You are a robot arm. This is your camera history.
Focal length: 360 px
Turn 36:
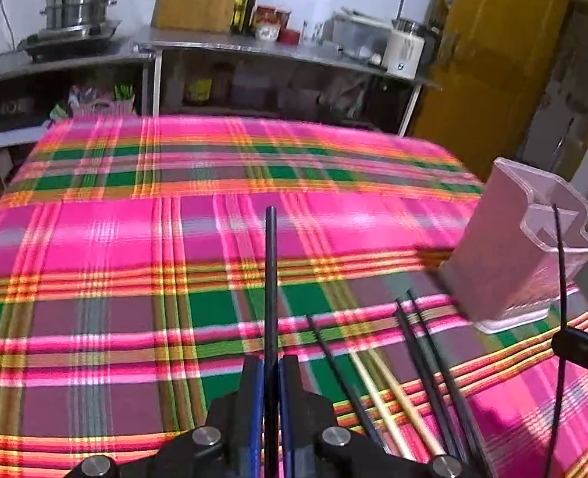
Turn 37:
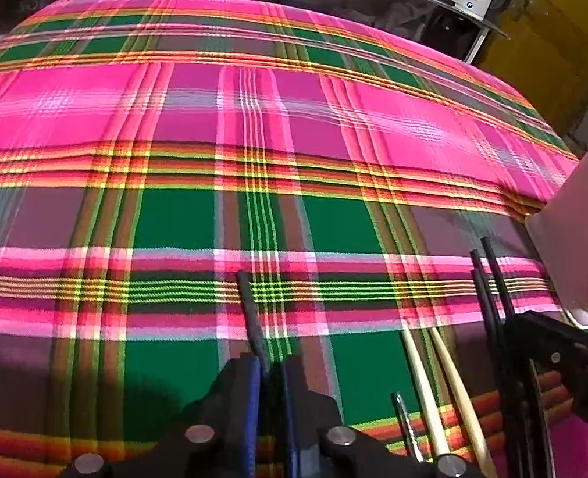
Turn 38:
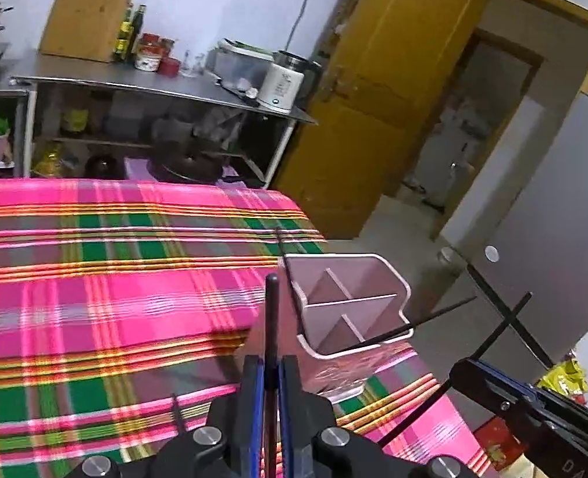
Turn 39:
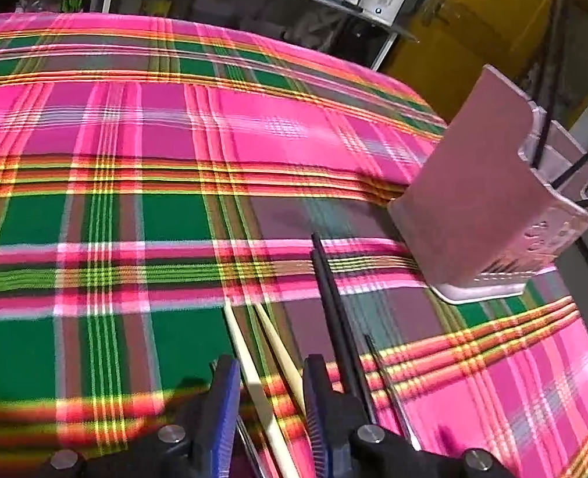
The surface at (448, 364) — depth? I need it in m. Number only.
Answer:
0.20
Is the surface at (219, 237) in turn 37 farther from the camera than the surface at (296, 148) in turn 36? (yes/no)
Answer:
no
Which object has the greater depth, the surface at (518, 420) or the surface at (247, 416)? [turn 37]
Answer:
surface at (518, 420)
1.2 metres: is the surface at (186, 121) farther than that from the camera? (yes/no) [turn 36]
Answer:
no
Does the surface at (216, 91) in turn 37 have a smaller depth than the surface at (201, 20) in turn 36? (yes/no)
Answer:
yes
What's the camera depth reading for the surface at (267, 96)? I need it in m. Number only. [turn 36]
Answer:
1.52
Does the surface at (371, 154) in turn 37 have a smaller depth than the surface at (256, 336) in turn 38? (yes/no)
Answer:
yes
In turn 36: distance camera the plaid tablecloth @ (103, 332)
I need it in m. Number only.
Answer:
0.22
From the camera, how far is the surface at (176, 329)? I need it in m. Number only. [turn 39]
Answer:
0.15
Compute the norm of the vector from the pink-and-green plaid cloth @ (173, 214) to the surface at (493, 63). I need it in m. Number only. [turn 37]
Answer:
1.58
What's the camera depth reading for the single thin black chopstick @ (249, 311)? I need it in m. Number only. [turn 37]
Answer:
0.14
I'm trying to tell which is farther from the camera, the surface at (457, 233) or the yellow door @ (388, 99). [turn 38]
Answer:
surface at (457, 233)
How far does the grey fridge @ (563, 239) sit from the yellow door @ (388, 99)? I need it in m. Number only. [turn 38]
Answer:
1.15
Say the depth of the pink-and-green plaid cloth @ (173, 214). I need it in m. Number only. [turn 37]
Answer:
0.15
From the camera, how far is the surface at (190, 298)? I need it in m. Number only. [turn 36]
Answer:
0.27
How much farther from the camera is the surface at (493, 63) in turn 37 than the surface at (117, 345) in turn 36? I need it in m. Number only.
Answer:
1.00
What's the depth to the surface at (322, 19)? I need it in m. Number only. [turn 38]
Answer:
1.63
